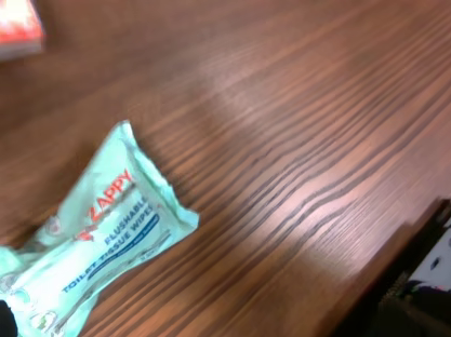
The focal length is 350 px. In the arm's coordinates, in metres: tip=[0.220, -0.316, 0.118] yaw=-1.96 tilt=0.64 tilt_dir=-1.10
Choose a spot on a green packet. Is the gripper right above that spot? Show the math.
Green packet: at (121, 219)
Going straight down, the gripper lands at: (115, 262)
Gap right in the picture ≈ 0.002 m
Gap up in the picture ≈ 0.021 m
Picture right, in the arm's axes = (cos(yaw), sin(yaw)) = (cos(-1.96), sin(-1.96)) = (-0.379, -0.925)
Picture up, in the arm's axes = (-sin(yaw), cos(yaw)) = (0.925, -0.379)
Move = gap right × picture right + gap up × picture up = 0.002 × (-0.379, -0.925) + 0.021 × (0.925, -0.379) = (0.019, -0.010) m
New position = tip + move = (0.220, -0.316) + (0.019, -0.010) = (0.239, -0.326) m
Length of the move = √(0.019² + (-0.010)²) = 0.021 m
Lined up (within 0.02 m)? 0.021 ≥ 0.02, so no
